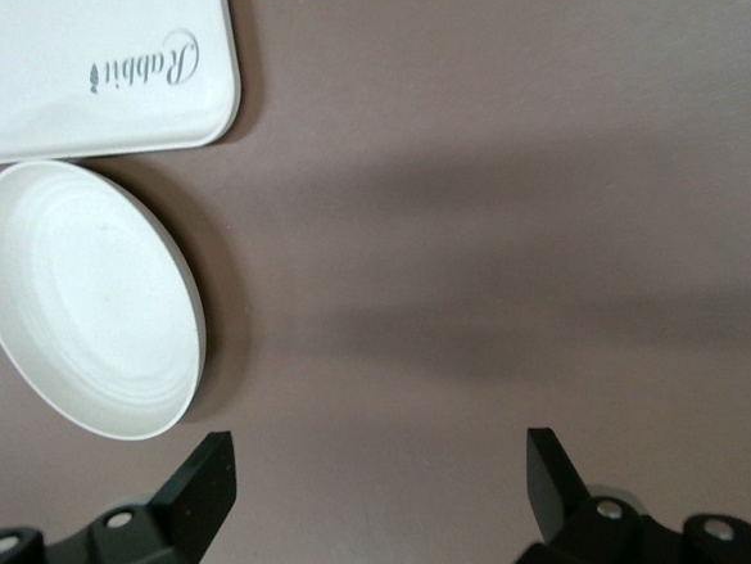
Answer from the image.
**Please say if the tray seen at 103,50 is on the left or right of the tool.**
left

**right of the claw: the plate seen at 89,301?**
no

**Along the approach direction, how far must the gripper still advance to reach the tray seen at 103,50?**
14.5 centimeters

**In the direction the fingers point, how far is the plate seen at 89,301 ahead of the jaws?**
19.9 centimeters

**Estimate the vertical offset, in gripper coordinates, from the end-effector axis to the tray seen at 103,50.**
up: 16.5 centimeters

